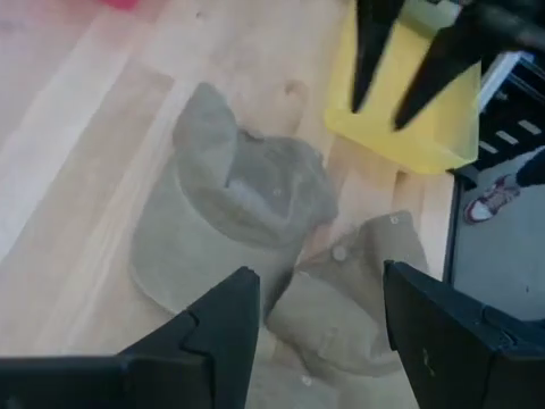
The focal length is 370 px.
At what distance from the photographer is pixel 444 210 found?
476 mm

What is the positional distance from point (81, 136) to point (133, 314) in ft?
0.538

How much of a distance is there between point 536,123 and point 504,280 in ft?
4.270

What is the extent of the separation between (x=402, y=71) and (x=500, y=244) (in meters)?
1.606

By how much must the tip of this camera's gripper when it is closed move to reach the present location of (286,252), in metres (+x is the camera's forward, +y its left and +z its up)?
(0.233, 0.000, -0.025)

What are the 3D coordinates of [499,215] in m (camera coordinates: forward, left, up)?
(1.817, -1.151, -0.055)

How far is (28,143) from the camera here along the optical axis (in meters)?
0.317

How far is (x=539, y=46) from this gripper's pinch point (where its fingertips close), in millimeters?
187

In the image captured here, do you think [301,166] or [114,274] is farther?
[301,166]

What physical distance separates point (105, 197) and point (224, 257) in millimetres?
120

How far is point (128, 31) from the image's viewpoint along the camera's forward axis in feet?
1.257

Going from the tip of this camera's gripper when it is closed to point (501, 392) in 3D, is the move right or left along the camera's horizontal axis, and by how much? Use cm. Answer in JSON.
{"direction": "right", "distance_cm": 2.2}

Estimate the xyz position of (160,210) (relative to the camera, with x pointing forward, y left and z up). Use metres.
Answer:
(0.332, 0.099, -0.006)

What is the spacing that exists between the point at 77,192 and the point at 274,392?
0.759ft

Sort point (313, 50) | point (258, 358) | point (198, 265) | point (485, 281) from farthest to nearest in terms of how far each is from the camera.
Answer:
point (485, 281) → point (313, 50) → point (258, 358) → point (198, 265)

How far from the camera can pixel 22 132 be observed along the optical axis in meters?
0.317

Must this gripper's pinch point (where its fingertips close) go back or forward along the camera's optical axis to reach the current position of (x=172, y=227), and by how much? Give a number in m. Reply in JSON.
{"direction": "forward", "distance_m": 0.200}

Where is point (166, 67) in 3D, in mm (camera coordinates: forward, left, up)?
(387, 110, 143)

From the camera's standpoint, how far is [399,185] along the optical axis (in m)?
0.460

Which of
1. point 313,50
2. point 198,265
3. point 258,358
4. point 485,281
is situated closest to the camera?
point 198,265

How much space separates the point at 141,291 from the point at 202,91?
18.1 cm

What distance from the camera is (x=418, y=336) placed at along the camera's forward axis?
0.082 m

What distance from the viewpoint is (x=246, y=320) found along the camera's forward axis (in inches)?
3.34

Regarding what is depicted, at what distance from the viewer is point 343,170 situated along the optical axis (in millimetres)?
433

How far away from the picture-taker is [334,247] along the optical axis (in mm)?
388

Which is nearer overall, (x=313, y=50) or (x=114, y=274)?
(x=114, y=274)

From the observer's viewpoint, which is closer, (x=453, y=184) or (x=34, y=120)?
(x=34, y=120)
